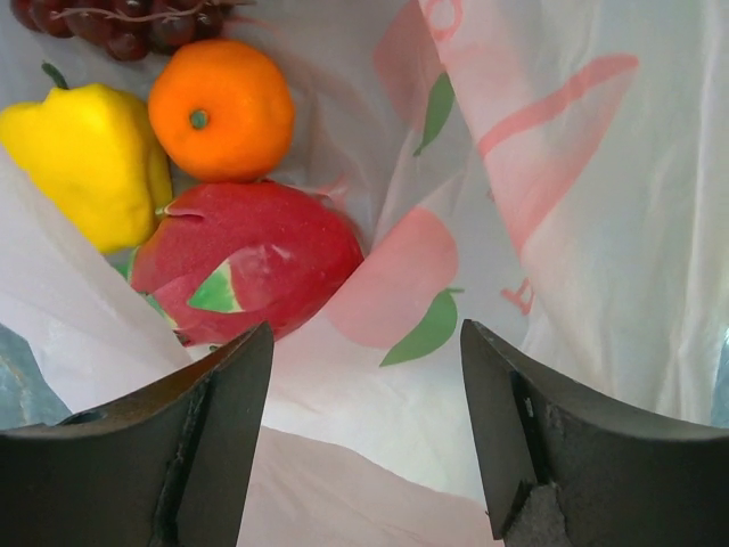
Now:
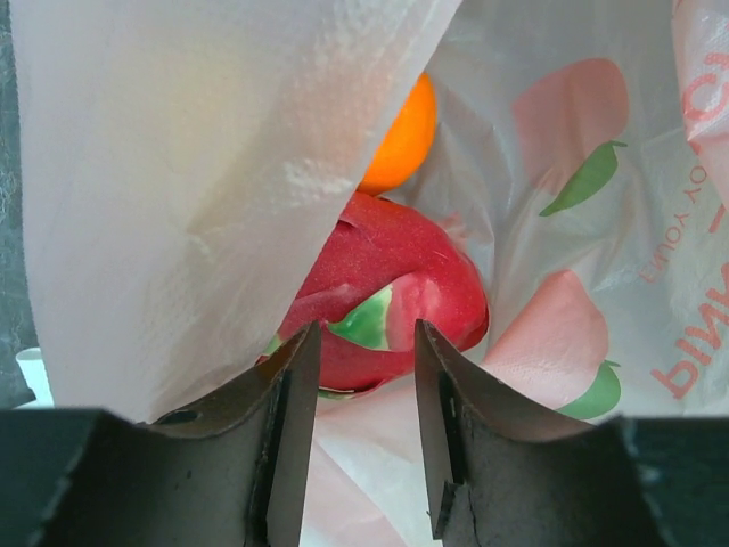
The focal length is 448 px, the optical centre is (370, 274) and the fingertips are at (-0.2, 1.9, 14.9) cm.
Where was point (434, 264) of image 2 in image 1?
[274, 232]
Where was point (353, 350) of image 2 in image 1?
[210, 315]
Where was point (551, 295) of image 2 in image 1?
[398, 235]
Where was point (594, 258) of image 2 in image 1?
[448, 191]
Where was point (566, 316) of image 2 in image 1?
[408, 254]
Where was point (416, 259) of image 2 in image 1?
[256, 232]
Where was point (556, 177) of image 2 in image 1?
[421, 117]
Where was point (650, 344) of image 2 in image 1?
[498, 265]
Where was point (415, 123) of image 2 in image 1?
[248, 110]
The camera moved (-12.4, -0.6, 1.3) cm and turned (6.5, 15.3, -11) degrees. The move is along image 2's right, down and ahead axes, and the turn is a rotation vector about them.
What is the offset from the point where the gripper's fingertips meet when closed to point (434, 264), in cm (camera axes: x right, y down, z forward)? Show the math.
Match in image 1: (274, 232)
Lens distortion: small
With the camera's turn undone = (274, 232) rotated by (-6.5, -15.3, 11) degrees = (146, 250)
Shift in x = 146 - 434 = -288 px
Pixels from centre = 146 - 370 = -224 px
Depth = (focal length · move right - pixels from centre · move ahead) / shift = (448 · (-12.4) - (-224) · 1.3) / (-288) = (-5555.2 - (-291.2)) / (-288) = -5264 / (-288) = 18.3 cm
Right of the camera = (x - centre x) · depth / focal length = (434 - 370) · 18.3 / 448 = 2.6 cm
Down from the camera = (y - centre y) · depth / focal length = (264 - 274) · 18.3 / 448 = -0.4 cm
Offset = (right, down, depth) - fingertips = (2.6, -0.4, 18.3) - (-0.2, 1.9, 14.9) = (2.8, -2.3, 3.4) cm
Would the fingertips close on that exact spot? no
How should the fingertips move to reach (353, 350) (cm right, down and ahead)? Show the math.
Match in image 1: (210, 315)
Lens distortion: small
With the camera's turn undone = (210, 315) rotated by (-6.5, -15.3, 11) degrees = (42, 328)
Shift in x = 42 - 353 = -311 px
Pixels from centre = 42 - 370 = -328 px
Depth = (focal length · move right - pixels from centre · move ahead) / shift = (448 · (-12.4) - (-328) · 1.3) / (-311) = (-5555.2 - (-426.4)) / (-311) = -5128.8 / (-311) = 16.5 cm
Right of the camera = (x - centre x) · depth / focal length = (353 - 370) · 16.5 / 448 = -0.6 cm
Down from the camera = (y - centre y) · depth / focal length = (350 - 274) · 16.5 / 448 = 2.8 cm
Offset = (right, down, depth) - fingertips = (-0.6, 2.8, 16.5) - (-0.2, 1.9, 14.9) = (-0.4, 0.9, 1.6) cm
Would the fingertips close on that exact spot? maybe
